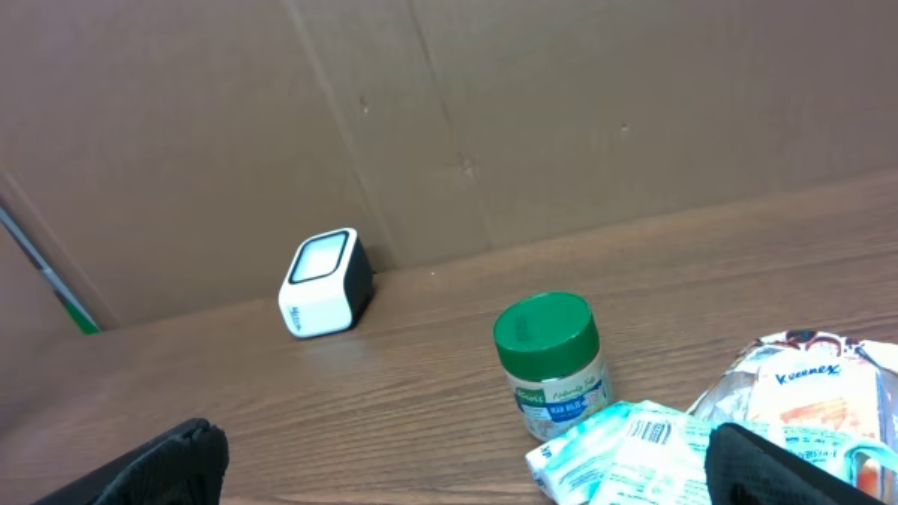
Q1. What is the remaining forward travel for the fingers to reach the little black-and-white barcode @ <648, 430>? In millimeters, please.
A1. About 117mm.

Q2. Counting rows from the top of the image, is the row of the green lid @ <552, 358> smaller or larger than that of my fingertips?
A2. Smaller.

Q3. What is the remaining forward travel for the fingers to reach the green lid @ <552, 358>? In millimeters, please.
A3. About 166mm.

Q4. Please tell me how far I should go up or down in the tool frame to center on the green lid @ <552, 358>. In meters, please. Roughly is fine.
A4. Down 0.10m.

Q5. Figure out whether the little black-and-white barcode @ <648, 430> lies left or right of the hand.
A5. Right.

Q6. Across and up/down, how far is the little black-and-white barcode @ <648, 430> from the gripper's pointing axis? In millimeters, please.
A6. Right 86mm / down 105mm.

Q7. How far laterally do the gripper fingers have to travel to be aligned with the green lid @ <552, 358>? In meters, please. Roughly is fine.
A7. Right 0.04m.

